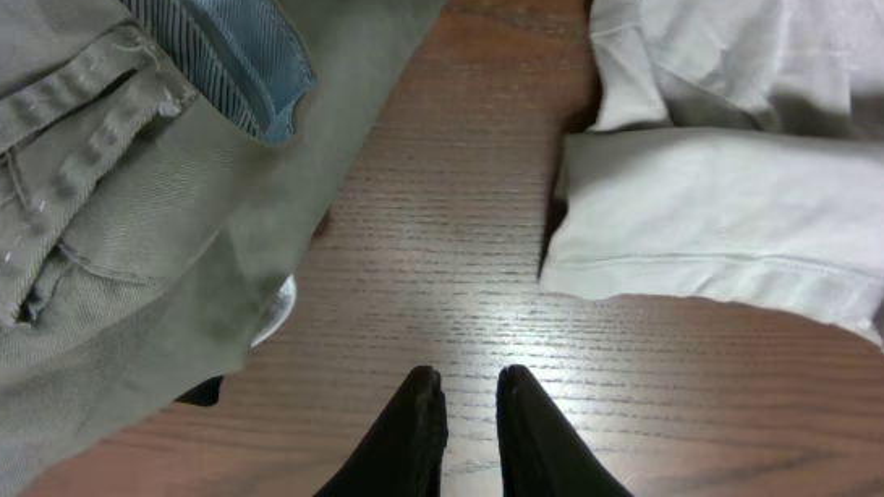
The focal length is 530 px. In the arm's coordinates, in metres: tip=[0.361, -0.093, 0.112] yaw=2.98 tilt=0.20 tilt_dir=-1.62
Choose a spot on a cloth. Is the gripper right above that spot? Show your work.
Cloth: at (774, 167)
Spot straight below the gripper: (475, 210)
Error right in the image ≈ 0.115 m
Error up in the image ≈ 0.020 m
Image right, in the arm's axes = (cos(yaw), sin(yaw)) = (cos(2.98), sin(2.98)) = (-0.987, 0.161)
Image up, in the arm's axes = (-sin(yaw), cos(yaw)) = (-0.161, -0.987)
Move = error right × image right + error up × image up = 0.115 × (-0.987, 0.161) + 0.020 × (-0.161, -0.987) = (-0.117, -0.001) m
Target = tip + move = (0.361, -0.093) + (-0.117, -0.001) = (0.244, -0.094) m
Distance to move = √((-0.117)² + (-0.001)²) = 0.117 m
Lined up (within 0.02 m)? 0.117 ≥ 0.02, so no
